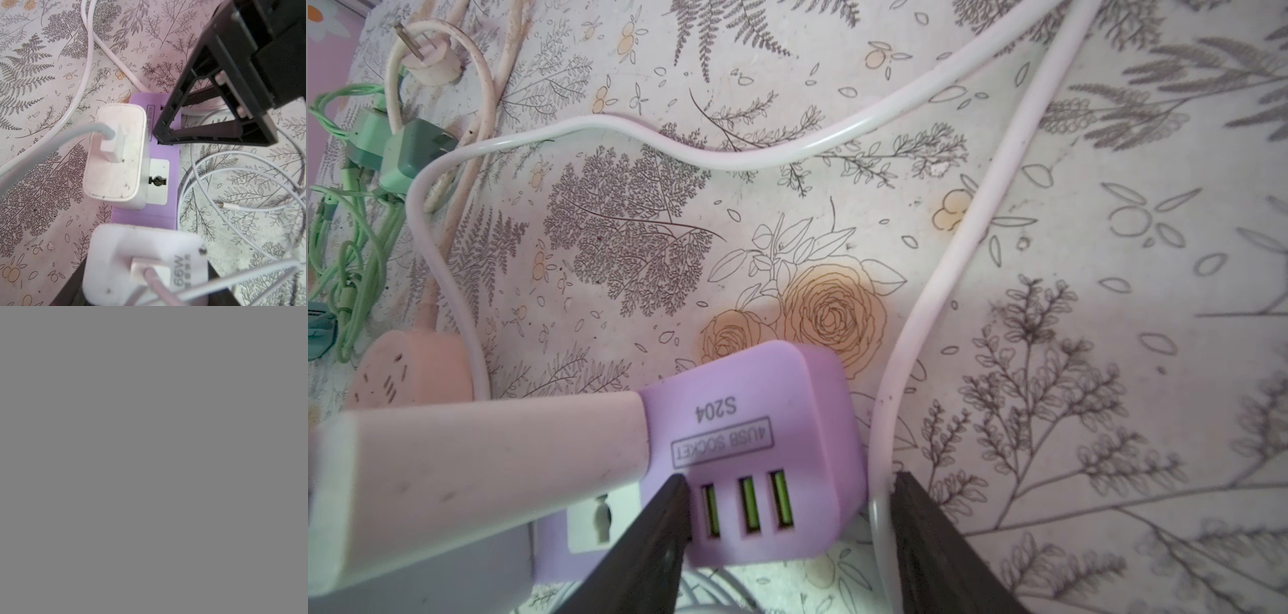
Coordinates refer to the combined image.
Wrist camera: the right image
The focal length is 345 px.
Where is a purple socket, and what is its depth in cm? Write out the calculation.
Position in the image: (758, 405)
Edge pixels: (650, 462), (859, 442)
Size in pixels = sqrt((859 - 650)**2 + (462 - 442)**2) = 210 px
True size ~ 6.0 cm
Depth = focal length * true size / size in pixels = 345 * 6.0 / 210 = 9.9 cm
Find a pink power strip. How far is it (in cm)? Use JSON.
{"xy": [409, 366], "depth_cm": 18.4}
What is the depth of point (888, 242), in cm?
11.5
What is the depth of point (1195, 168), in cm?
8.5
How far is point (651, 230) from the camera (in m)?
0.164
